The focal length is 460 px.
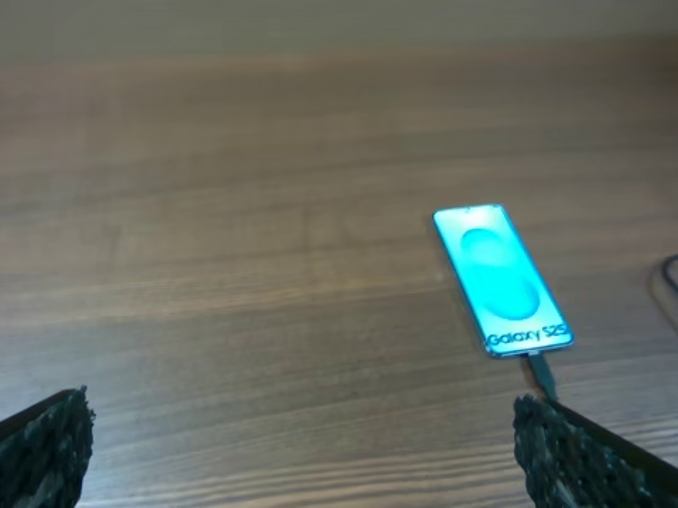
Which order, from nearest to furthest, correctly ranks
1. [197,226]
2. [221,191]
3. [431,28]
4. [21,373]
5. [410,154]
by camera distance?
[21,373]
[197,226]
[221,191]
[410,154]
[431,28]

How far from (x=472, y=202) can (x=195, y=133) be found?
29.7cm

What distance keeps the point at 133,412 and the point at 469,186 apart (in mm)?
362

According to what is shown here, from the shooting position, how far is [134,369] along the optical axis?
320mm

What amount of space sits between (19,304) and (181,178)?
7.05 inches

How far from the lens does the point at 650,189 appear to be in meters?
0.486

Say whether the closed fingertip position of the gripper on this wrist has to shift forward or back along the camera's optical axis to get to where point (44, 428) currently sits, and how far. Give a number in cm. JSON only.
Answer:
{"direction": "back", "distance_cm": 1.8}

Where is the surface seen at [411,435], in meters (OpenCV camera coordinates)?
(0.049, 0.122, 0.311)

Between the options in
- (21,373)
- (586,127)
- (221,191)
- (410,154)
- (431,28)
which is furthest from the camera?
(431,28)

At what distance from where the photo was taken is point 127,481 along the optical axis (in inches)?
10.88

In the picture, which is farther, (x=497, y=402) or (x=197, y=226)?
(x=197, y=226)

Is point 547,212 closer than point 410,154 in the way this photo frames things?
Yes

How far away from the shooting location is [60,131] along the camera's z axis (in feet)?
1.548

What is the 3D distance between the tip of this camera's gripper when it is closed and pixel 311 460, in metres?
0.224

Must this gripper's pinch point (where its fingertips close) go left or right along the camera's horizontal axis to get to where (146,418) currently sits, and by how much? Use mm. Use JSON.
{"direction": "left", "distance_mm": 124}

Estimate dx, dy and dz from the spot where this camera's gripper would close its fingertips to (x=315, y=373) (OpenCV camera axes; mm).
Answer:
(-11, 52, 237)

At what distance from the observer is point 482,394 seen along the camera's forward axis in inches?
13.11

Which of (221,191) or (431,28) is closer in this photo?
(221,191)

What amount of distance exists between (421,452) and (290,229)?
0.698ft

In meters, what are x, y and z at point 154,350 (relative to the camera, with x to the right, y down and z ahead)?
(-0.136, 0.071, 0.330)

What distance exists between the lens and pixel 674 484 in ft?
0.207

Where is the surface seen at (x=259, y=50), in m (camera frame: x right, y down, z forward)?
(-0.105, -0.268, 0.594)

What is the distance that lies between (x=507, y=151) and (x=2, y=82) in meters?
0.590

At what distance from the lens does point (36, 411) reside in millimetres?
77

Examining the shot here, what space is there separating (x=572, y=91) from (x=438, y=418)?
0.476m

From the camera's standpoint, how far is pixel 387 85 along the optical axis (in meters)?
0.568

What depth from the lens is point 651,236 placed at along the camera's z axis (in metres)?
0.444
